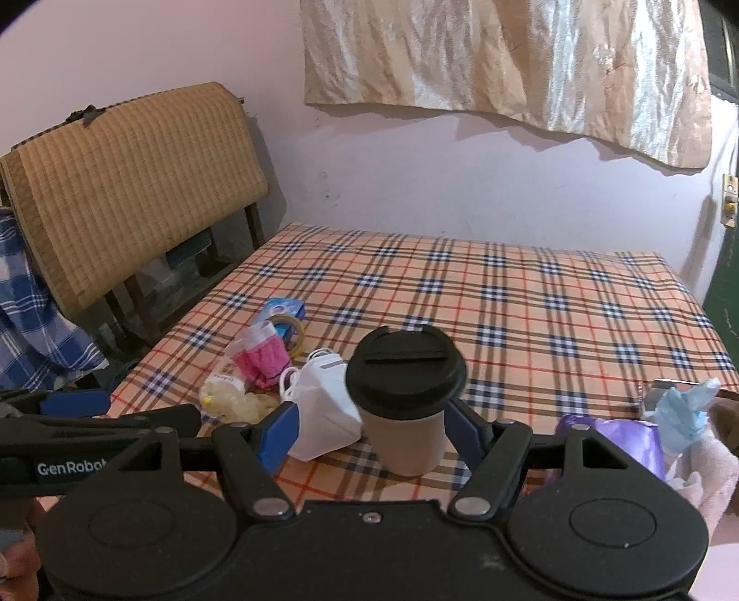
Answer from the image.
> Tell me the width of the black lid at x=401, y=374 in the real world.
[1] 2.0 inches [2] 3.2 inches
[2]
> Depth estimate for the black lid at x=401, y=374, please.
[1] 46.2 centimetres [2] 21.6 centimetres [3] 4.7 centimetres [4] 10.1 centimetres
[2]
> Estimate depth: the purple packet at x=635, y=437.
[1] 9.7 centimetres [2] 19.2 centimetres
[2]
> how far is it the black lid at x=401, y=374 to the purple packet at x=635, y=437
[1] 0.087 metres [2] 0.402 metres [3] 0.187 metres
[3]
